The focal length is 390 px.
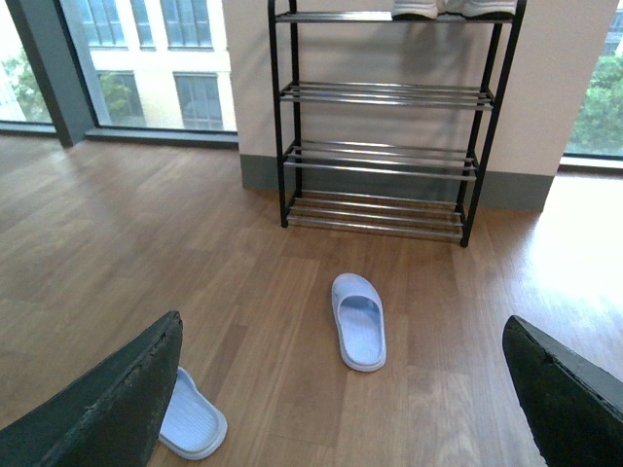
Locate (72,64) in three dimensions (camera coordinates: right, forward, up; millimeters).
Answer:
(-1024, 1644, 744)

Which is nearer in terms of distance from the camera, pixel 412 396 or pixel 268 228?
pixel 412 396

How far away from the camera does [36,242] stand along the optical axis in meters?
1.085

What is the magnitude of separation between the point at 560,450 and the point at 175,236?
1.126m

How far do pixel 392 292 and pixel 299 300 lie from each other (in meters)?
0.220

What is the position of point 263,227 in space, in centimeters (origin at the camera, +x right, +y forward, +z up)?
(-14.3, 115.2, 3.3)

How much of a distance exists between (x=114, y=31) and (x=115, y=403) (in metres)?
1.990

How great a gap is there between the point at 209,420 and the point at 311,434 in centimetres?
16.9

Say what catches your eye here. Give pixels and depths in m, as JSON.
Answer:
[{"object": "slipper", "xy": [359, 322], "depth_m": 0.805}]

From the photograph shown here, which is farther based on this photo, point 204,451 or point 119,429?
point 204,451

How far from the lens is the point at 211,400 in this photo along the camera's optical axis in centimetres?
68.5

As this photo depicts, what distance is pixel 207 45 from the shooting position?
5.230 ft

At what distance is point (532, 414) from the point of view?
8.6 cm

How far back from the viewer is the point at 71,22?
1.581 metres

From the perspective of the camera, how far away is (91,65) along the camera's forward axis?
1.707 m

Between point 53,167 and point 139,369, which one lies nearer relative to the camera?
point 139,369

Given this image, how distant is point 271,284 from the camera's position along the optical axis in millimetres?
936

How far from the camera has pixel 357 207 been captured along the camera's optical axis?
125.2 cm
